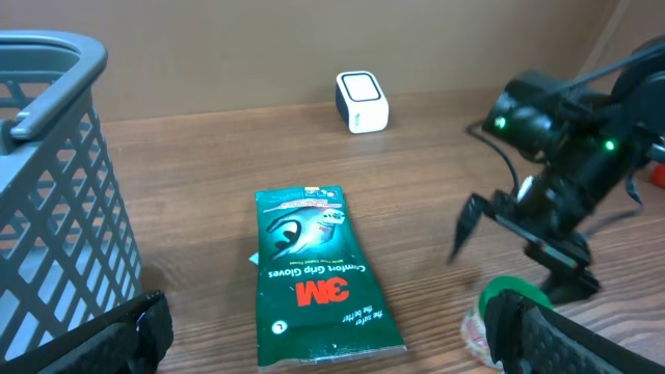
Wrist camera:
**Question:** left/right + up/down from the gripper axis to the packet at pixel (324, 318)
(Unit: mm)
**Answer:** Left: 9 mm, down: 193 mm.

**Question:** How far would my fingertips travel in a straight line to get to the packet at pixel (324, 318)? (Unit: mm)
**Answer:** 261 mm.

